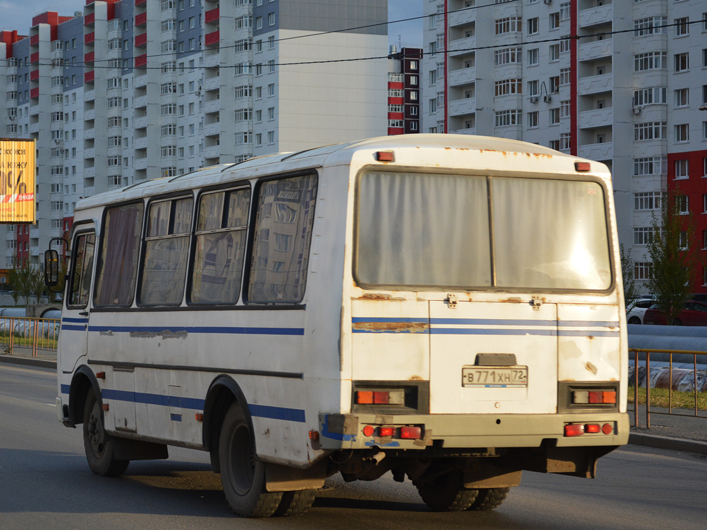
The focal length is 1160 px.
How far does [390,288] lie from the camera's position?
755cm

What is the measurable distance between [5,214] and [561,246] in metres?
40.8

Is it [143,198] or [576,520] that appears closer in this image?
[576,520]

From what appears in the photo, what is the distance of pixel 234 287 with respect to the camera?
8.60 meters

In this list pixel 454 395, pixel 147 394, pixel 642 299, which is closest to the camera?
pixel 454 395

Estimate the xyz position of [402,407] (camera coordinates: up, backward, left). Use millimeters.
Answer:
(-910, -7427, -312)

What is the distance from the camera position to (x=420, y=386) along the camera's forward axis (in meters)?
7.48

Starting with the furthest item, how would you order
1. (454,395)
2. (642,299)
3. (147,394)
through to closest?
(642,299), (147,394), (454,395)

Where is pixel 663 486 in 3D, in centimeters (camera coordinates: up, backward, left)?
(-200, -1060, -281)

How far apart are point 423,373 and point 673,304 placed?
4997cm

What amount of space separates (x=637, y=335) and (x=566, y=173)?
22.5 m

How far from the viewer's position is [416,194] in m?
7.83

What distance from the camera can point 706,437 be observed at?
46.3ft

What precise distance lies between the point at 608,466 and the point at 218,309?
526 centimetres

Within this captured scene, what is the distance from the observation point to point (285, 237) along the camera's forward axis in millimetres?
8127

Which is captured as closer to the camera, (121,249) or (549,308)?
(549,308)

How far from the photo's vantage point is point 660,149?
261 feet

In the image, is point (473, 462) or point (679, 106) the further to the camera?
point (679, 106)

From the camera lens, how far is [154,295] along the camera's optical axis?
9735 millimetres

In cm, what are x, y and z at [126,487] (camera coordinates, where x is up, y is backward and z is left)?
(-193, -1011, 197)

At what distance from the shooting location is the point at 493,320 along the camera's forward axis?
305 inches

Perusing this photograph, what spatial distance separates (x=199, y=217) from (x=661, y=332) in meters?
26.8

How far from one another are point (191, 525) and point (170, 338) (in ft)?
5.76
